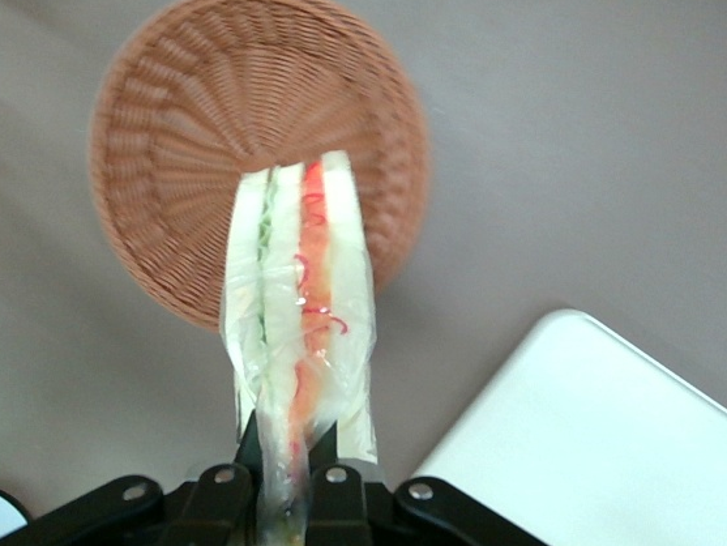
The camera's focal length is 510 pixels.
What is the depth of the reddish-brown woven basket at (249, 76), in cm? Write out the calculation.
Real size: about 28.8 cm
Edges: (94, 187), (420, 108)
Size in the image = sqrt((420 - 94)^2 + (187 - 108)^2) = 335 px
Distance = focal length * real size / size in the image = 510 * 28.8 / 335 = 43.8 cm
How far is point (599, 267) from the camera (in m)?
0.46
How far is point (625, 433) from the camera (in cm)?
48.4
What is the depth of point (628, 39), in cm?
41.9
